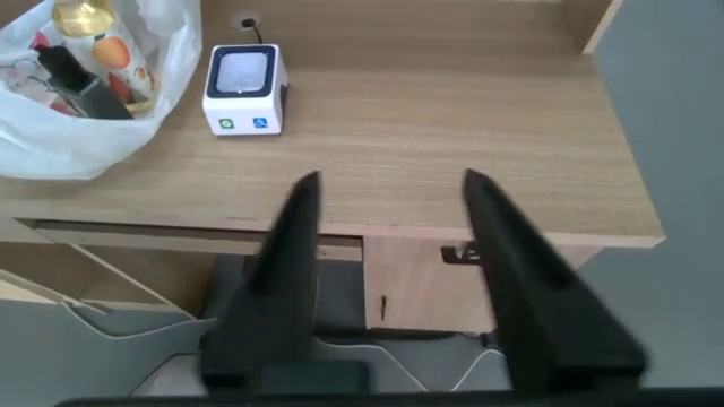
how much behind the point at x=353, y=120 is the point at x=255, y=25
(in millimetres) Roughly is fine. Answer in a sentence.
Along the optical axis, the point at x=255, y=25 is offset behind the point at x=353, y=120 by 117 millimetres.
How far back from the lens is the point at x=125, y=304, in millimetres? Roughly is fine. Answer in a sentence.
The z-distance from the camera to the point at x=125, y=304 is 1021 millimetres.
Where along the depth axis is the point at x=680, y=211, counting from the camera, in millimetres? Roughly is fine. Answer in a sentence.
From the lens, the point at x=680, y=211 is about 1301 millimetres away.
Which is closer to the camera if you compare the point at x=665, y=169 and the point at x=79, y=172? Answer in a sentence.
Between the point at x=665, y=169 and the point at x=79, y=172, the one more in the foreground is the point at x=79, y=172.
